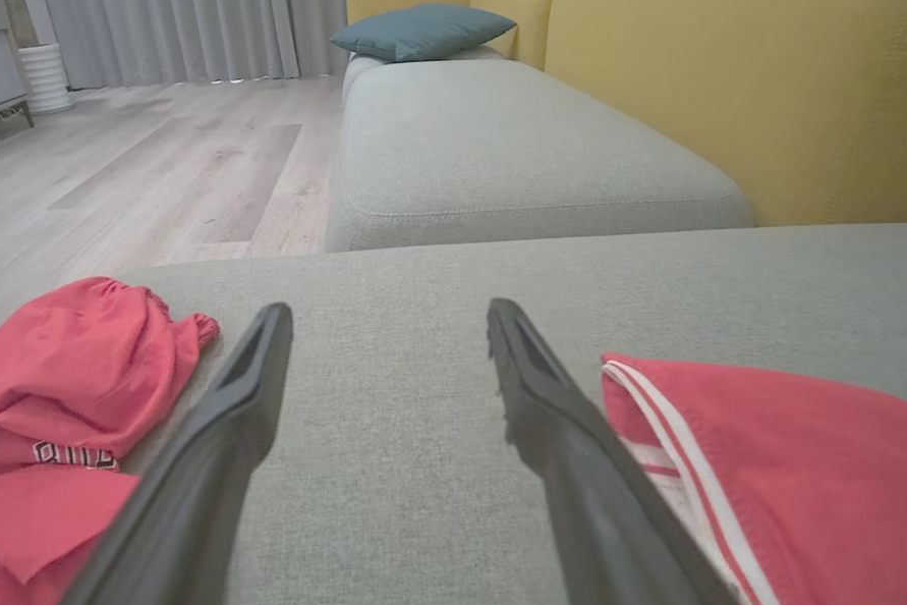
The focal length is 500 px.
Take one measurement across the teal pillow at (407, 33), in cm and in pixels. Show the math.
Real size: about 65.5 cm
Edge pixels: (331, 39), (515, 25)
Apparent size = sqrt((515 - 331)^2 + (39 - 25)^2) = 185 px
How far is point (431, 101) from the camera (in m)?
1.013
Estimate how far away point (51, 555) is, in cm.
19.5
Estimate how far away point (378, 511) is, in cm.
22.5
